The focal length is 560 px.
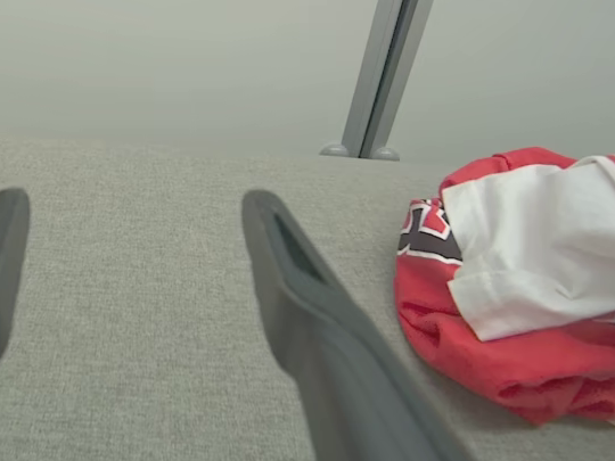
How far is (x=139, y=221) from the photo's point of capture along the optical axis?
0.342 metres

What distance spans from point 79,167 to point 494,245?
10.88 inches

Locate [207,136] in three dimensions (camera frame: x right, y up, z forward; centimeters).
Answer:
(-13.4, 12.8, 75.1)

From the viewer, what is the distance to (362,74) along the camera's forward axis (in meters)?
0.750

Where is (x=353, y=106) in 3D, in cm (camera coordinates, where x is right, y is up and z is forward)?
(5.9, 16.6, 77.2)

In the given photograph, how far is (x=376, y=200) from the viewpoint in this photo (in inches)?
16.87

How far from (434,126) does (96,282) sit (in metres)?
0.623

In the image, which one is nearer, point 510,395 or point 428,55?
point 510,395

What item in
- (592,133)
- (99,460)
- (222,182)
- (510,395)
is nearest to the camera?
(99,460)

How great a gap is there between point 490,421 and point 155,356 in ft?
0.487

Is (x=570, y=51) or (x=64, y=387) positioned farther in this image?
(x=570, y=51)

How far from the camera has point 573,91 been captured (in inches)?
32.14

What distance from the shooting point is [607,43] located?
78.5cm

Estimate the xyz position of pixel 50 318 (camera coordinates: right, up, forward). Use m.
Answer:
(-0.125, -0.046, 0.260)

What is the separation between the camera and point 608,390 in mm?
280

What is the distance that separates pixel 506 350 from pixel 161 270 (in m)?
0.167

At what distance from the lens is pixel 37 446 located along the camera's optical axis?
0.209 m

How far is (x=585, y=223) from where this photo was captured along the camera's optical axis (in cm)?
25.7

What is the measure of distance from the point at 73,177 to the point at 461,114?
0.581 metres

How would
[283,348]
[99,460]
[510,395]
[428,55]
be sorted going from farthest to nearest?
[428,55] > [510,395] > [99,460] > [283,348]

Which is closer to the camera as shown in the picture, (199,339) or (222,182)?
(199,339)

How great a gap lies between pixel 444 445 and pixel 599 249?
21.1cm

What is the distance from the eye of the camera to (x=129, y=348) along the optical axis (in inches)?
10.14
